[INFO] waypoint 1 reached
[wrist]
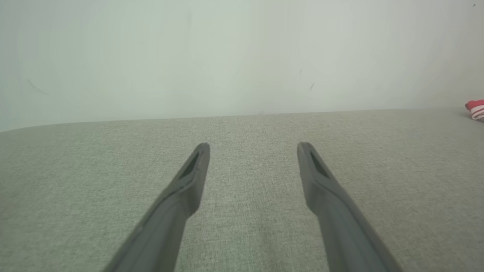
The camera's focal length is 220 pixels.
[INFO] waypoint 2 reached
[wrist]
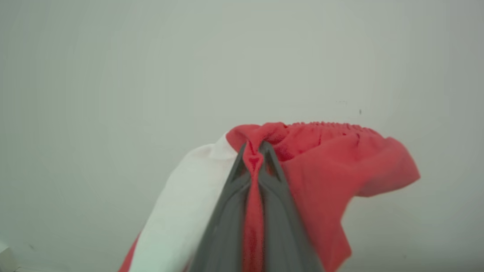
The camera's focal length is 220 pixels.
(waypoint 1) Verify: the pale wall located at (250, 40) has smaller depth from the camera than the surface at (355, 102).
Yes.

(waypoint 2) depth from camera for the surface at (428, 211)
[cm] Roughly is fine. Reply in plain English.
Close to 41 centimeters.

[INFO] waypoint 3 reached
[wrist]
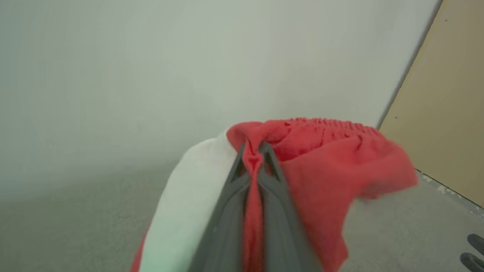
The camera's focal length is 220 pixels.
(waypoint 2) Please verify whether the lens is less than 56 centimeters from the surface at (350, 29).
Yes.

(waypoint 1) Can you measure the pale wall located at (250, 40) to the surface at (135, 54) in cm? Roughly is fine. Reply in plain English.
Around 23 centimeters.

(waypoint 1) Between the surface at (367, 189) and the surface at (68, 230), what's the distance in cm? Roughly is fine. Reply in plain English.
I'd say 24 centimeters.

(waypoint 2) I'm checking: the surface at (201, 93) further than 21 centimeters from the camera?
Yes.

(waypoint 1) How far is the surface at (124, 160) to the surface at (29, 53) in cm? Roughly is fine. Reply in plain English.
Somewhere around 37 centimeters.

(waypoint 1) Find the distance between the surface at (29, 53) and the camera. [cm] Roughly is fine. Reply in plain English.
I'd estimate 40 centimeters.

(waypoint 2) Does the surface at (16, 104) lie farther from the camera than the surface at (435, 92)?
Yes.

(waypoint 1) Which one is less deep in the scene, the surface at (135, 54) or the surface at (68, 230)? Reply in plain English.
The surface at (68, 230) is nearer the lens.

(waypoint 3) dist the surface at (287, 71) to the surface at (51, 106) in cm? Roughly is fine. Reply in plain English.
Estimated: 53 centimeters.

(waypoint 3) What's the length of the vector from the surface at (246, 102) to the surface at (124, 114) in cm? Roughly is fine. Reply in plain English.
Close to 29 centimeters.

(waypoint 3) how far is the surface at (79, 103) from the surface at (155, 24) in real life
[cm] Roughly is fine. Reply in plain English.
About 18 centimeters apart.

